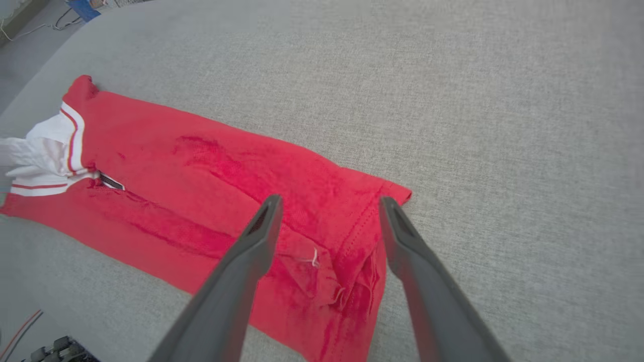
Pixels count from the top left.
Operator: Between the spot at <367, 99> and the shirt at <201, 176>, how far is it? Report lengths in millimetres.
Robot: 150 mm
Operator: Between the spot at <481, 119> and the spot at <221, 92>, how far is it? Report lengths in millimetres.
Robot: 237 mm
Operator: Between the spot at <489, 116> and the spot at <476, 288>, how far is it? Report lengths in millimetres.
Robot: 120 mm
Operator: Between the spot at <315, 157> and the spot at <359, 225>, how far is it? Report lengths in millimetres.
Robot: 61 mm
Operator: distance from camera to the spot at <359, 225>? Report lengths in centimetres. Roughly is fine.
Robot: 16 cm
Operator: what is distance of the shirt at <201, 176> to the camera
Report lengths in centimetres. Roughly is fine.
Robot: 20 cm
